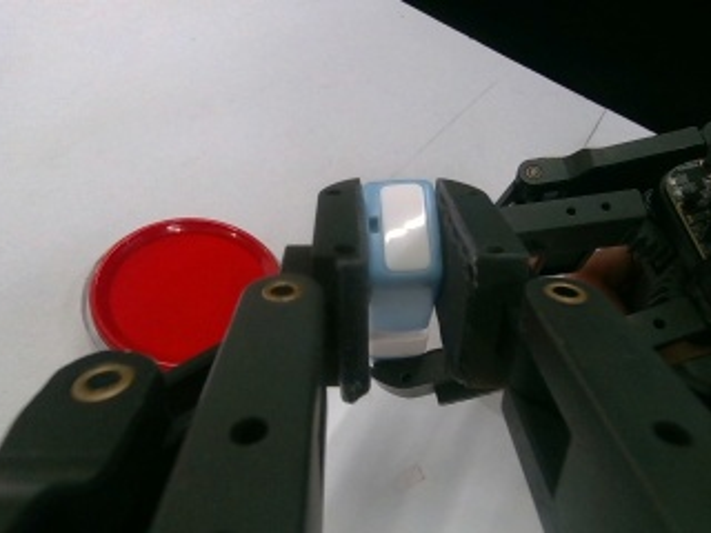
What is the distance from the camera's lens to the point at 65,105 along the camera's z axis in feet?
0.870

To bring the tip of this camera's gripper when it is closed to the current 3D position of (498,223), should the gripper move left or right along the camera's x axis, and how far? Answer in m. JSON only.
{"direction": "right", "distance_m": 0.021}

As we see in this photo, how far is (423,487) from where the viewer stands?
0.603 feet

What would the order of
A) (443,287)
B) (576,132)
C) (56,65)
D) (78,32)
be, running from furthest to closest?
(576,132), (78,32), (56,65), (443,287)

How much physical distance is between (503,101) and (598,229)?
287mm

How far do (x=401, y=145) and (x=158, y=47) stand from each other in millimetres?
174

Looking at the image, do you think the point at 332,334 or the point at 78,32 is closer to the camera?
the point at 332,334

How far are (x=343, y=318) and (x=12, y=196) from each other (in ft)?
0.684

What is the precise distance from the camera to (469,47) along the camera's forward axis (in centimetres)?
44.9

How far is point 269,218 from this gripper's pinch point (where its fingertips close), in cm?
15.3

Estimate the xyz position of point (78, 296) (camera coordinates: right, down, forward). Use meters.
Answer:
(-0.113, 0.012, 0.199)

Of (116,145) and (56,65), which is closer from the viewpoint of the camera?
(116,145)

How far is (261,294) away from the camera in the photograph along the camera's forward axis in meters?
0.078

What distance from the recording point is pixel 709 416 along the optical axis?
0.053 m

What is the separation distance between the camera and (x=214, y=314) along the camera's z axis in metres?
0.194

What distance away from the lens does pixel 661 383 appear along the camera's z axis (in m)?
0.058

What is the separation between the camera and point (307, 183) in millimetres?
275

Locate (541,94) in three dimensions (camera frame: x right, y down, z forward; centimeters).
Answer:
(16.4, -15.2, 42.2)

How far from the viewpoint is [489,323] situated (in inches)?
3.40

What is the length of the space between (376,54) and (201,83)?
0.155 meters

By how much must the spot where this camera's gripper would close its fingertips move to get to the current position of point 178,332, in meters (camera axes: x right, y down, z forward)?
(-0.074, 0.030, 0.078)

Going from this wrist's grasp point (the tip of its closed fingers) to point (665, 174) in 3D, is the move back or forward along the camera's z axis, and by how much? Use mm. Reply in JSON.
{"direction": "forward", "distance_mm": 30}

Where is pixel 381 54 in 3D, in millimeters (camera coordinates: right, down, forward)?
(21, -175, 396)

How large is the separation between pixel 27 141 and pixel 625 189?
0.879 ft

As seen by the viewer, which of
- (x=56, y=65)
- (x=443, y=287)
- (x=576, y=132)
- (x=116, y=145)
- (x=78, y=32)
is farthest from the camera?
(x=576, y=132)

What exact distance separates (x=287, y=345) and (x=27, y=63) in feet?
1.001
